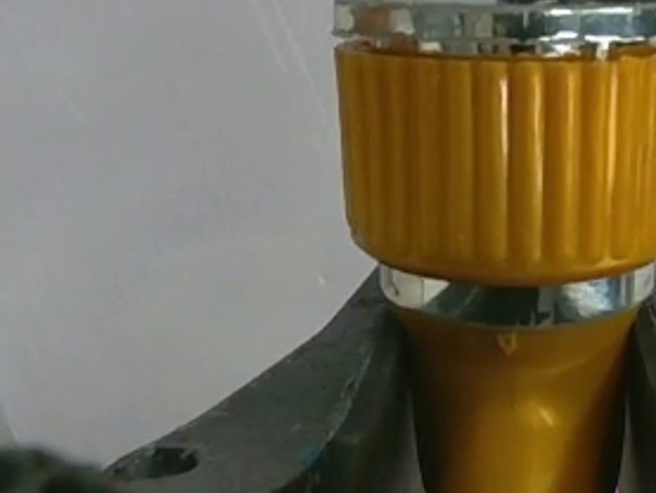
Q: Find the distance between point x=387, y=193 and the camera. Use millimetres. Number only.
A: 103
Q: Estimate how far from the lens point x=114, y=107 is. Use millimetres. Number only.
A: 601
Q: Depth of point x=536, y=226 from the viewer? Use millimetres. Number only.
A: 96
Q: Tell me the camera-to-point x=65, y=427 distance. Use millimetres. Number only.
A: 637
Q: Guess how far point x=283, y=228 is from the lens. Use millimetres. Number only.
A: 580
